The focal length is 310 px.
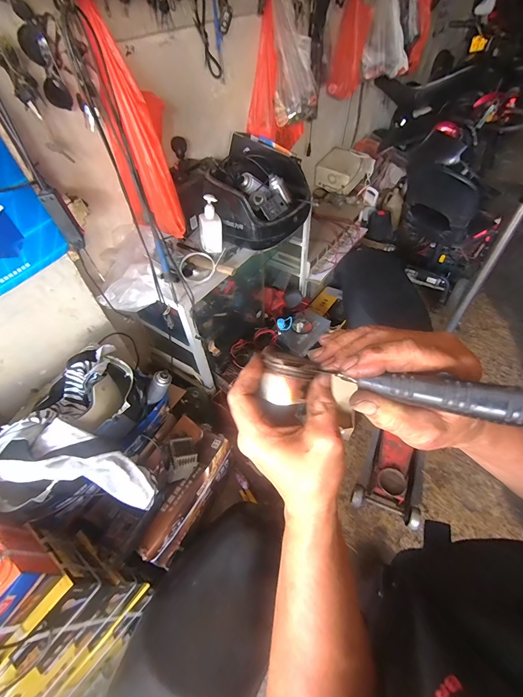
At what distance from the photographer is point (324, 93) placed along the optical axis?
5.195ft

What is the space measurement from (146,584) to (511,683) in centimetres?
107.2

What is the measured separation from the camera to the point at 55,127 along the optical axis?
0.75 metres

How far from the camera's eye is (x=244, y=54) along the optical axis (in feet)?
3.56

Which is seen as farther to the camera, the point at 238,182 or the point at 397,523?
the point at 397,523

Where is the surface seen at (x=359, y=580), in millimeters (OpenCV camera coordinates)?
(342, 807, 1071)

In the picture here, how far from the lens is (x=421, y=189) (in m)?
1.50

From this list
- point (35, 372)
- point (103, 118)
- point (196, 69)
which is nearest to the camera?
point (103, 118)

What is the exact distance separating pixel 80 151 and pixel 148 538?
3.444 feet

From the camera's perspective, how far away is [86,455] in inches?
25.41

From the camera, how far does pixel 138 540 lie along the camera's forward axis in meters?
0.82

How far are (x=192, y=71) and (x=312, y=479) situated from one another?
123.6cm

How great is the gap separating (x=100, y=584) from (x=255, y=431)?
0.76m

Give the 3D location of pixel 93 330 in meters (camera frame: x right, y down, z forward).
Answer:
(-0.508, -0.055, 0.931)

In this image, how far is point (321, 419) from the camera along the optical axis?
243 mm

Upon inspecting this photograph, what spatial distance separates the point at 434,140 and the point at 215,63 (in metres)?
0.98

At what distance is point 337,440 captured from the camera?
23.3cm

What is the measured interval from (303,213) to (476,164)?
1.84m

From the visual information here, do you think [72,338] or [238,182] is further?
[238,182]

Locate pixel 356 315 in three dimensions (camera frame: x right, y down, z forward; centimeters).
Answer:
(45.1, -15.4, 144.9)

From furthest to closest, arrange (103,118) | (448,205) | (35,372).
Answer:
(448,205)
(35,372)
(103,118)

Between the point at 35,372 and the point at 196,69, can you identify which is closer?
the point at 35,372

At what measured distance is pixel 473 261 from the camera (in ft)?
5.81
